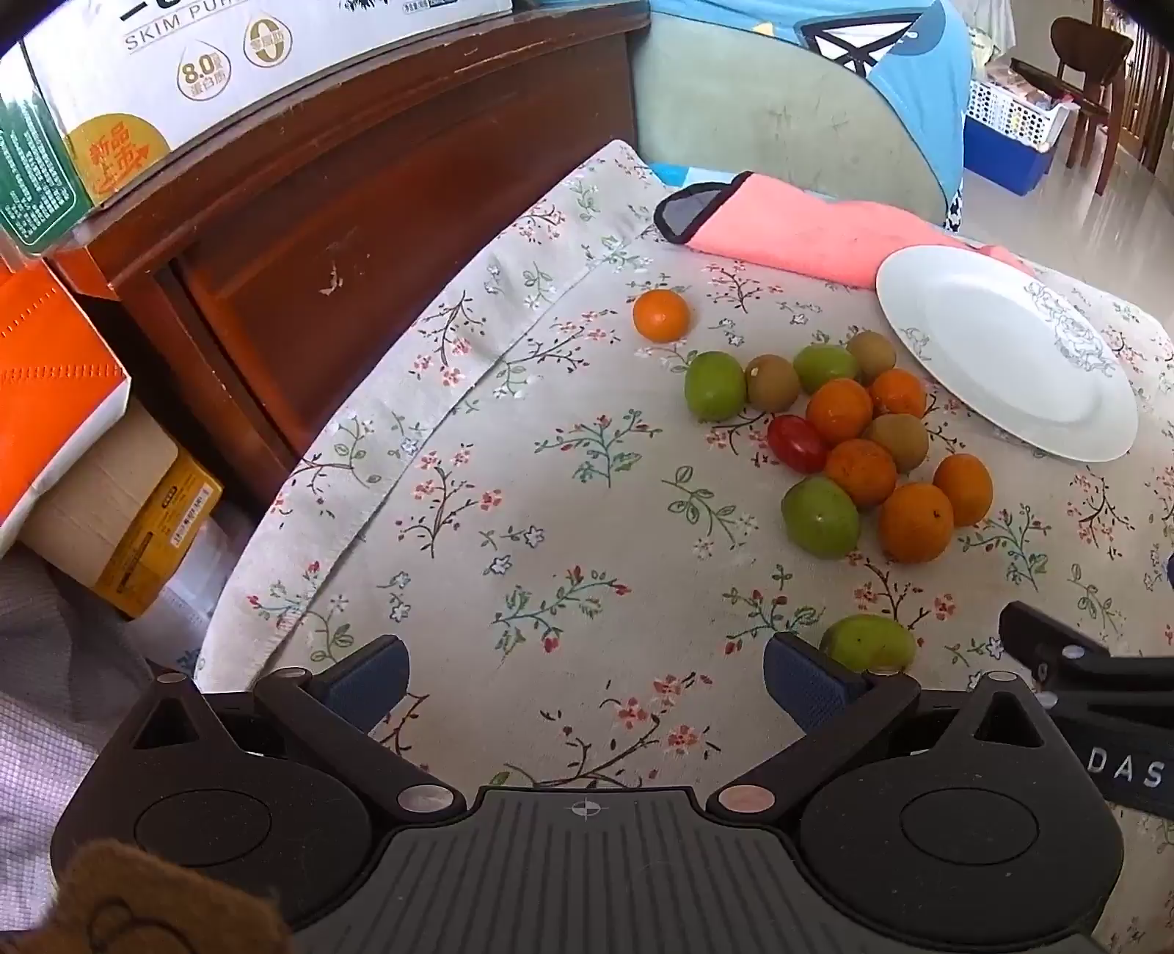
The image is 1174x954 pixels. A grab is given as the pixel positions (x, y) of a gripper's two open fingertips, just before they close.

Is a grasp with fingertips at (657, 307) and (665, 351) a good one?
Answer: Yes

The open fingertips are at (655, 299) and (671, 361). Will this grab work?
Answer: Yes

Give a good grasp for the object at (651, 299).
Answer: [[605, 332], [715, 322]]

